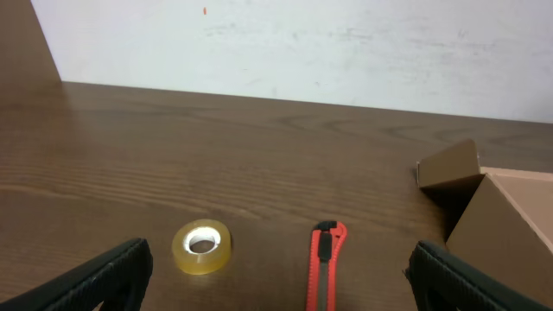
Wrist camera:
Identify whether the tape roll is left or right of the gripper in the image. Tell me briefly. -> left
